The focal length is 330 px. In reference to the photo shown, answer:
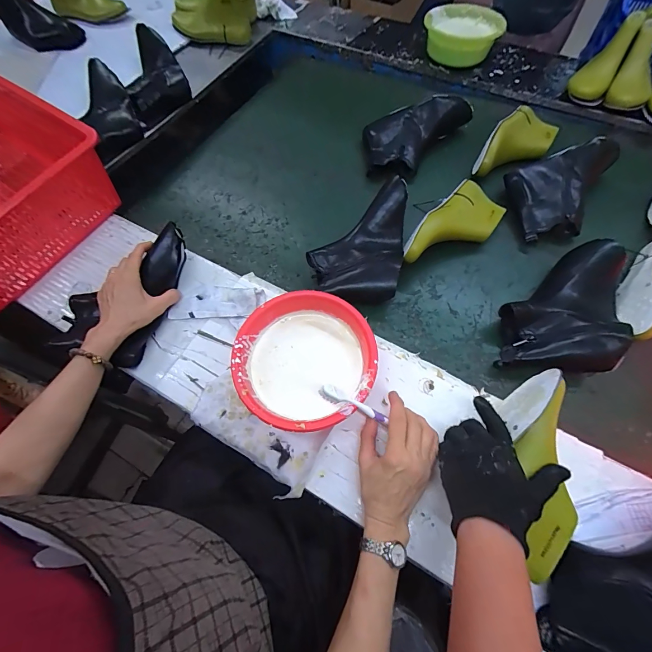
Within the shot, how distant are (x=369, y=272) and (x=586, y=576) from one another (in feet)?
1.526

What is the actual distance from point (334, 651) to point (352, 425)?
0.763 feet

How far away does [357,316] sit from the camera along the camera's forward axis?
454mm

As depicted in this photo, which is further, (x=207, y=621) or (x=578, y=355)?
(x=578, y=355)

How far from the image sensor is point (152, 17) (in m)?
1.013

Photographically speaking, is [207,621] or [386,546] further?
[386,546]

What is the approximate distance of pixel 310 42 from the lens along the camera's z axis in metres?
0.944

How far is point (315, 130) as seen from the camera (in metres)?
0.894

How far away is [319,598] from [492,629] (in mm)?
262

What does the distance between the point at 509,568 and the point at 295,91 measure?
1.106 meters

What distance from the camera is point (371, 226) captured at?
23.96 inches

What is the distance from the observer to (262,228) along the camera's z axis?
0.684 m

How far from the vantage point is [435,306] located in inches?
22.86

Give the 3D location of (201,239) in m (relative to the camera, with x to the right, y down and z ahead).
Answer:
(-0.258, -0.180, 0.679)

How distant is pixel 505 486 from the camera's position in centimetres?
34.2

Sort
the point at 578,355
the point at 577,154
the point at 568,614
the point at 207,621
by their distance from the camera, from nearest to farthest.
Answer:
the point at 207,621 → the point at 568,614 → the point at 578,355 → the point at 577,154

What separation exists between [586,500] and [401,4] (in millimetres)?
2502

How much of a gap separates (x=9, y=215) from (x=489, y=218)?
31.16 inches

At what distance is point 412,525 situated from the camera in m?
0.414

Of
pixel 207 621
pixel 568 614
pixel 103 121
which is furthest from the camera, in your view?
pixel 103 121

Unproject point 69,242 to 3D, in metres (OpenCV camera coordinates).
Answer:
(-0.487, -0.158, 0.623)

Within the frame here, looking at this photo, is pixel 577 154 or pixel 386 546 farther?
pixel 577 154

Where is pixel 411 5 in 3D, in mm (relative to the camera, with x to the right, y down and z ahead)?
(496, -1867, 1908)
